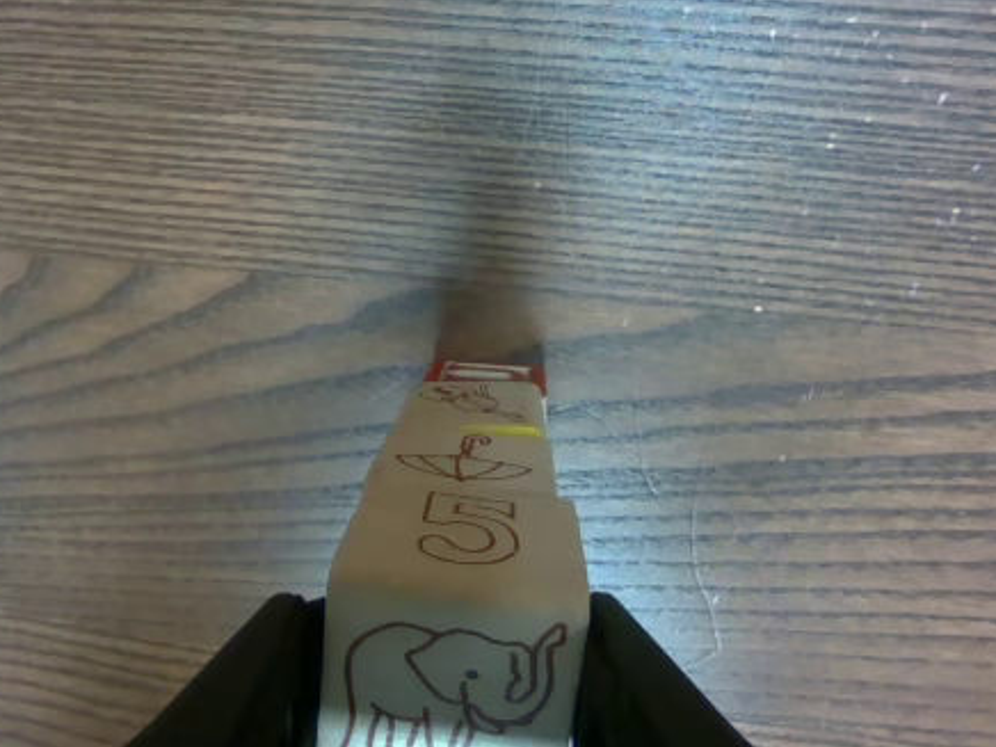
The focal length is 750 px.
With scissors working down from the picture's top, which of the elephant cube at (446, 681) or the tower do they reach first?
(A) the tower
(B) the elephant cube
(A) the tower
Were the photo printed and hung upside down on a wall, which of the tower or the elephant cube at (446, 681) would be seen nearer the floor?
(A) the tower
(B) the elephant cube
(A) the tower
